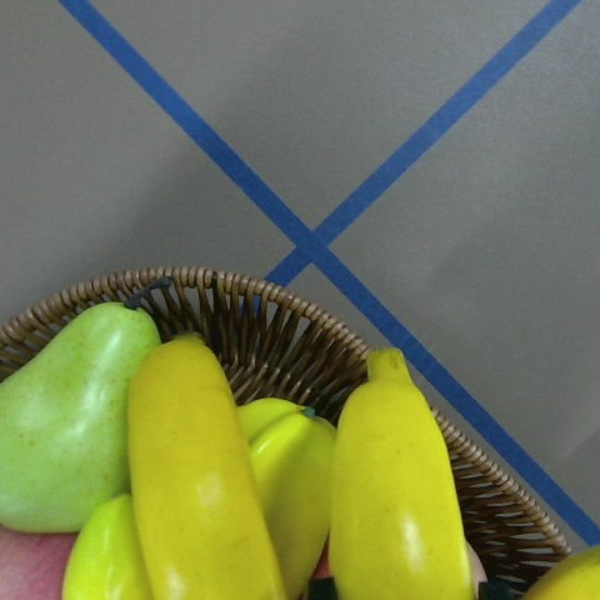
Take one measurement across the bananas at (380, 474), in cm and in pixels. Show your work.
Real size ≈ 3.2 cm
Endpoints: (333, 474), (453, 474)
Size in the image = 453 - 333 = 120 px
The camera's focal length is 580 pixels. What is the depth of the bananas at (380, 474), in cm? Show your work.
Distance from the camera = focal length × real size / size in the image = 580 × 3.2 / 120 = 15.5 cm
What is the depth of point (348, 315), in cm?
27.7
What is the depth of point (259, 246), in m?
0.275
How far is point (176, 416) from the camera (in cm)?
18.6
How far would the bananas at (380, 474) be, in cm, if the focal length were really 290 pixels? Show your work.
Distance from the camera = focal length × real size / size in the image = 290 × 3.2 / 120 = 7.7 cm
